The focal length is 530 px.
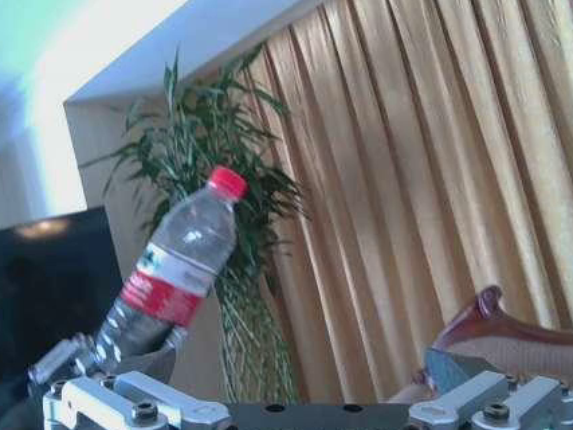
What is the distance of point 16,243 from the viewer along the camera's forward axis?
2.228m

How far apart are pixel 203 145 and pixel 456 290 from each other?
4.275ft

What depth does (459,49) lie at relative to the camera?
2.277 m

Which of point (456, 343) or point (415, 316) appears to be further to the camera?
point (415, 316)

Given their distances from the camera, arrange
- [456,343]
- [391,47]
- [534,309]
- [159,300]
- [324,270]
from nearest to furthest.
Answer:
[159,300] → [456,343] → [534,309] → [391,47] → [324,270]

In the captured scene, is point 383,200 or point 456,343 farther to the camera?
point 383,200

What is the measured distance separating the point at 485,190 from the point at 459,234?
9.05 inches

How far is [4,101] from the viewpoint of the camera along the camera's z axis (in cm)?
317.3

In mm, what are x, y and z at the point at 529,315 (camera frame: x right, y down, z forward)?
(1004, 414, 2166)

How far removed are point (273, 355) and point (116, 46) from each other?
1.567 meters

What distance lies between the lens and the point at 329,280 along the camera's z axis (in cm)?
277.2

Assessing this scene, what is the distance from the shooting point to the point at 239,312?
2.228m

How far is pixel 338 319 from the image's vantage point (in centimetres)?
274.6

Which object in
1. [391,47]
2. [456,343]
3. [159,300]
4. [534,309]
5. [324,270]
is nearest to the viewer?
[159,300]

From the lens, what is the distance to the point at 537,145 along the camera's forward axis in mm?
2105

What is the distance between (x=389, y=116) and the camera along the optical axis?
249.6 centimetres

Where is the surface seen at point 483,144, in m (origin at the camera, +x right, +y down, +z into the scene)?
(0.836, -0.298, 2.253)

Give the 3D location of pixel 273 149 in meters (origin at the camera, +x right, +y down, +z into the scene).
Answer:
(-0.074, -0.356, 2.906)

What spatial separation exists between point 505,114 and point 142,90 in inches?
74.07

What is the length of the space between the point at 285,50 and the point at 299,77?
7.06 inches

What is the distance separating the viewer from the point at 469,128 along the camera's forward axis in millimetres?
2278

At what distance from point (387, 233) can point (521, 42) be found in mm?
996

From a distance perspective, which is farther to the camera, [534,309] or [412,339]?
[412,339]
